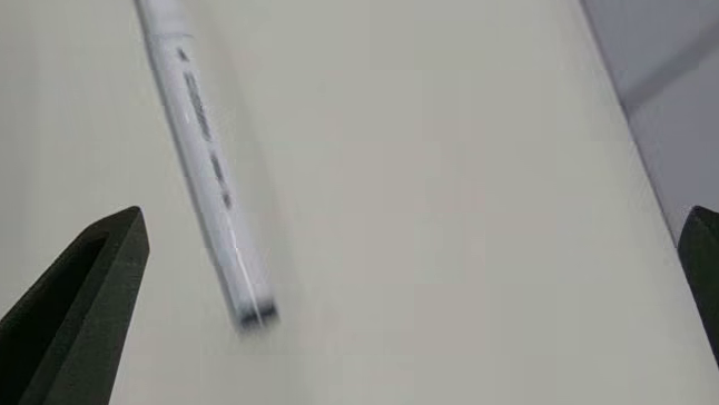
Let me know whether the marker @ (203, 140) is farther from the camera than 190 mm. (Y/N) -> Y
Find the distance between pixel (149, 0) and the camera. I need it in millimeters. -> 281
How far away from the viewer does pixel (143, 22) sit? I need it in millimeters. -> 282
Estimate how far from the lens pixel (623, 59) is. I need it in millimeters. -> 379
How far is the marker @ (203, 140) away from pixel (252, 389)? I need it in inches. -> 3.7
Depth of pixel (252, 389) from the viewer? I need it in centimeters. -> 22.7
